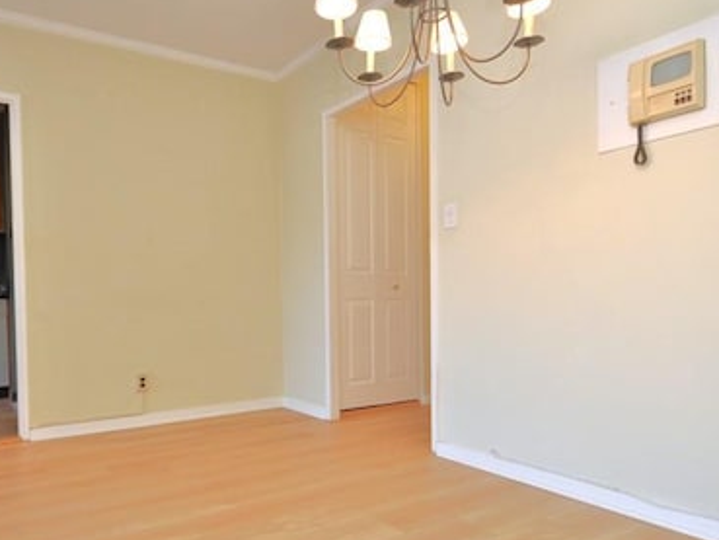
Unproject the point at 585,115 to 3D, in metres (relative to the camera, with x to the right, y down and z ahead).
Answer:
(0.86, -0.59, 2.27)

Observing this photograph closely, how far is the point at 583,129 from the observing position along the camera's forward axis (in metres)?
2.27

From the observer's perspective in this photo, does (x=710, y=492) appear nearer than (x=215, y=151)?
Yes

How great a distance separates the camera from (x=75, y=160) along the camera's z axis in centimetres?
312

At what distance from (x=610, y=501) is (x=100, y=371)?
278 centimetres

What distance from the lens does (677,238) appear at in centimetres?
201

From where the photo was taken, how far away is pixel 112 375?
3.20 metres

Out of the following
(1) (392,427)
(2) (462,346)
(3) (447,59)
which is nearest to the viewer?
(3) (447,59)

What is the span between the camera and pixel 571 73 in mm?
2311

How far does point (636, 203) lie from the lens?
212 centimetres

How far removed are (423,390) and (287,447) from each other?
1558 millimetres

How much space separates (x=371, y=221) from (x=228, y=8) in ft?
5.42

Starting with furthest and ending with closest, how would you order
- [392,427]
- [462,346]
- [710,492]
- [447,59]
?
[392,427], [462,346], [447,59], [710,492]

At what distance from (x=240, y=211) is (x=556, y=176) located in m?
2.26

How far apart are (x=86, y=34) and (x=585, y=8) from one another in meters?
2.75

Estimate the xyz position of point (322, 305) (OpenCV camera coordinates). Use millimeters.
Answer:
(-276, 245, 3637)

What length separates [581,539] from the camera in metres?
1.87

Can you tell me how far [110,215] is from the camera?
3.25 m

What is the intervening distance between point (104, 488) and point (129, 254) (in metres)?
1.62

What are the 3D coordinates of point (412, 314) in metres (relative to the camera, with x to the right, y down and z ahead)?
(0.37, 0.35, 4.17)

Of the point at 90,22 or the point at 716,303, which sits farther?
the point at 90,22

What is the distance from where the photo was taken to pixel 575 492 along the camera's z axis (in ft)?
7.39
